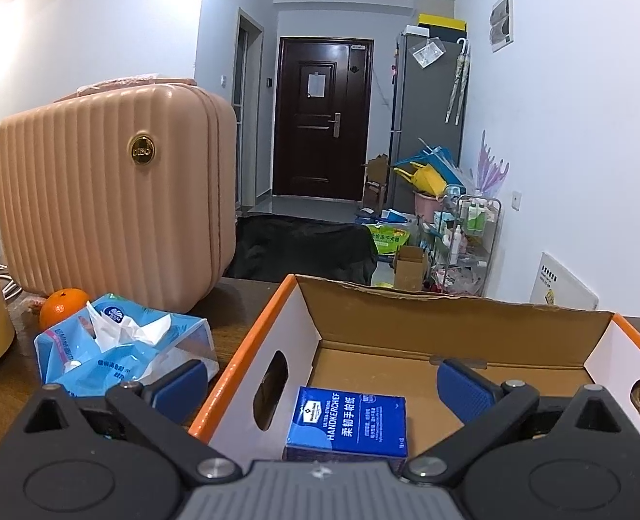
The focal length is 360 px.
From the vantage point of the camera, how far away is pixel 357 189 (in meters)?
4.621

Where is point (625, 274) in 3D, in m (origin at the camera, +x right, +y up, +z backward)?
(0.842, -0.029, -0.732)

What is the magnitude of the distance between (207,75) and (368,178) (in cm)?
231.2

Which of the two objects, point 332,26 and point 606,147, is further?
point 332,26

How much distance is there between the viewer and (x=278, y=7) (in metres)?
3.728

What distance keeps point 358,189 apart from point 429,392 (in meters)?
4.484

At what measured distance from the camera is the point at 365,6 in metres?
3.602

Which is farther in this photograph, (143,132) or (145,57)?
(145,57)

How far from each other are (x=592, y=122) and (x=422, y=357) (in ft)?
3.743

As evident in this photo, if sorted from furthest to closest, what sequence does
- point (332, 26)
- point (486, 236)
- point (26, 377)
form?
point (332, 26) → point (486, 236) → point (26, 377)

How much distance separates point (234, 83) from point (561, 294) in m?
3.095

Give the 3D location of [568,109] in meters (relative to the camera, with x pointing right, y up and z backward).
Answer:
(0.931, 0.576, -1.037)

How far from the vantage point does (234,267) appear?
1.152 meters

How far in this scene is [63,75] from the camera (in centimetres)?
224.1

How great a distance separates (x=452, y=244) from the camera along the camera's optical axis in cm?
186.4

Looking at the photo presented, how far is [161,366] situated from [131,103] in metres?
0.220

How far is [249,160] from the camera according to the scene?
377.7 cm

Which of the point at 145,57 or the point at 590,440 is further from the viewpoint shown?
the point at 145,57

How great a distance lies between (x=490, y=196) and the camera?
1.908 metres

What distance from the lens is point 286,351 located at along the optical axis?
0.255 m

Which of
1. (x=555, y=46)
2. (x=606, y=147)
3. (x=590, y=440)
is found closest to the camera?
(x=590, y=440)

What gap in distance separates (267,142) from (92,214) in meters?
4.313

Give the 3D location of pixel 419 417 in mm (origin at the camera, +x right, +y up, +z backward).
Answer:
(75, -118, -248)
